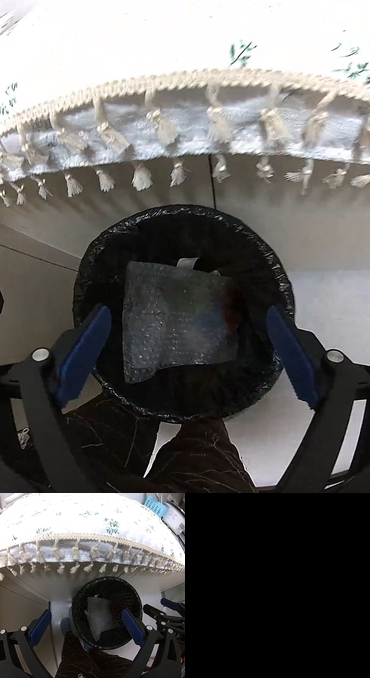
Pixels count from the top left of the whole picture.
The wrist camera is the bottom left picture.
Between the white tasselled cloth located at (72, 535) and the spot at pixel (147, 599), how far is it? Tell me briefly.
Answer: About 51.5 inches.
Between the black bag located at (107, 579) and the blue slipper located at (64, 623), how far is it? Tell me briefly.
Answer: About 27.9 inches.
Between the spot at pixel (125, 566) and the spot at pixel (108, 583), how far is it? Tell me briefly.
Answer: About 6.1 inches.
